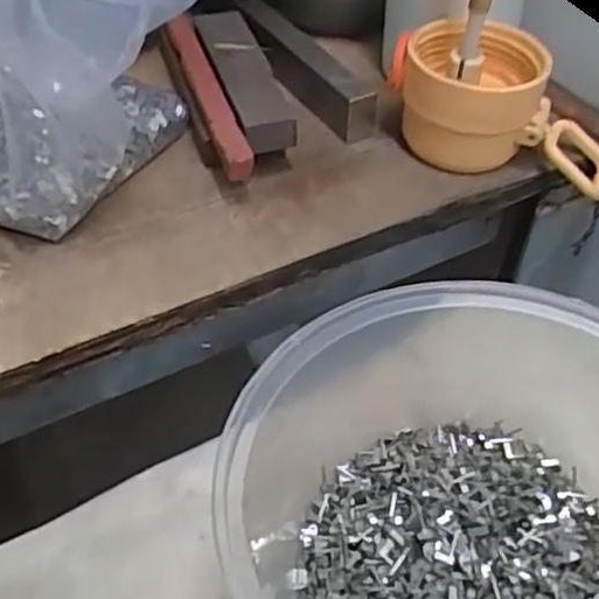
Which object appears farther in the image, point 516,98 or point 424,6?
point 424,6

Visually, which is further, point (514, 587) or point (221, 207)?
point (221, 207)

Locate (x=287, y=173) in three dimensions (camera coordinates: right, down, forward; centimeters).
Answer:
(-0.5, -5.9, 34.7)

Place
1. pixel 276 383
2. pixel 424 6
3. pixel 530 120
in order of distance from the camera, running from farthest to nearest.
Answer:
pixel 424 6, pixel 530 120, pixel 276 383

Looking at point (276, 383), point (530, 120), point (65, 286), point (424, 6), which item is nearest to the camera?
point (276, 383)

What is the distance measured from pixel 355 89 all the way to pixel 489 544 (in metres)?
0.215

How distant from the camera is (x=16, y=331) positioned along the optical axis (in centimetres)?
28.0

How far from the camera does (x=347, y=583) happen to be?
0.745 feet

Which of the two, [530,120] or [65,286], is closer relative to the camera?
[65,286]

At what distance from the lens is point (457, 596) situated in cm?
21.1

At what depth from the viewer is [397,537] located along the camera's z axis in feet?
0.738

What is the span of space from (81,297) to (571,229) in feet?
0.824

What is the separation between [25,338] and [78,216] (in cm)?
5.8

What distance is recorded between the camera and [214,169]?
0.345 metres

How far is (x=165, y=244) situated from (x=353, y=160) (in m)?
0.104

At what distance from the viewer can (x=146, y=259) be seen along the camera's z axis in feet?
0.995

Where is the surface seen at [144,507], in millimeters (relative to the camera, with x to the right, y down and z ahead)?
(-55, 73, 263)

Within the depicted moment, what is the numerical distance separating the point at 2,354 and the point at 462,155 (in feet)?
0.702

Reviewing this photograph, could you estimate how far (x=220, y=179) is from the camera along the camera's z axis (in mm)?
341

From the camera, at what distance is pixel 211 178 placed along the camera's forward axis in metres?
0.340

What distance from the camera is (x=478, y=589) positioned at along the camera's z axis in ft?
0.698

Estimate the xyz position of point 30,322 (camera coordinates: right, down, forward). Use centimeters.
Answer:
(-10.2, 0.9, 28.2)

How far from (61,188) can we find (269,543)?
0.536 ft
